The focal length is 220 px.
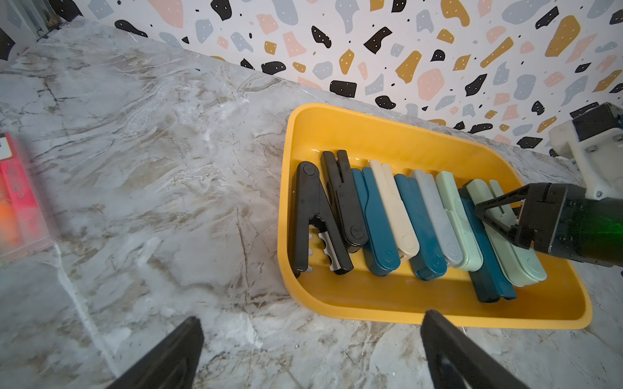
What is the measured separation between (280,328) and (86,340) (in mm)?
157

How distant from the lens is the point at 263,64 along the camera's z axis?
0.414 m

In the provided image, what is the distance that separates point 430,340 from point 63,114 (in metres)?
0.420

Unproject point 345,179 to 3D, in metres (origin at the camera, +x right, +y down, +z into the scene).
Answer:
(0.050, -0.029, 0.289)

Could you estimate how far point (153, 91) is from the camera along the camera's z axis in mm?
320

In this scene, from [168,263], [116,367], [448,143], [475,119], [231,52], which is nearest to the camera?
[116,367]

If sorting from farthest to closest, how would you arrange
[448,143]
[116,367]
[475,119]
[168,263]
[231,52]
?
[475,119] → [231,52] → [448,143] → [168,263] → [116,367]

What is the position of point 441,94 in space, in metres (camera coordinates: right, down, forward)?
(0.279, -0.212, 0.455)

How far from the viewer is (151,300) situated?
19.9 cm

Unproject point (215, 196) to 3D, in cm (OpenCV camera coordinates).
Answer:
(-11.2, -0.7, 26.4)

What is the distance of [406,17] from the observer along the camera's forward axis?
1.165 ft

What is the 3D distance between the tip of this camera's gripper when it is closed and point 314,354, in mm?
143

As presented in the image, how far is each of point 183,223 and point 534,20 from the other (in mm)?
598

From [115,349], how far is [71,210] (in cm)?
13.8

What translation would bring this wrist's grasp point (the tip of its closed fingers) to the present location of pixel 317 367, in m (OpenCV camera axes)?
(0.009, 0.094, 0.110)

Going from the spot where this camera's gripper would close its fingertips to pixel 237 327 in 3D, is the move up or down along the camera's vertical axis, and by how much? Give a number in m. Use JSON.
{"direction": "down", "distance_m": 0.059}

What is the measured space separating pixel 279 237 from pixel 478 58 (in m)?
0.487

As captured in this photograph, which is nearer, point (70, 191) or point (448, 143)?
point (70, 191)

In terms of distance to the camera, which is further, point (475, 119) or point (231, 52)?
point (475, 119)

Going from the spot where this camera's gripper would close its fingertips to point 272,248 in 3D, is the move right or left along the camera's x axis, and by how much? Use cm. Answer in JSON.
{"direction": "left", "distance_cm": 4.0}

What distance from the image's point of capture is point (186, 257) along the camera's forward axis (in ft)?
0.732

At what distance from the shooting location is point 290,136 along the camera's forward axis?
0.795 feet

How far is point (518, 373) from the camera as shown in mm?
249

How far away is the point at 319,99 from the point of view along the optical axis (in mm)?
412

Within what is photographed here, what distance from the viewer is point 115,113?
0.286 meters

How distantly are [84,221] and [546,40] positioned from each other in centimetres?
71.0

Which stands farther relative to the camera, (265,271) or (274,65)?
(274,65)
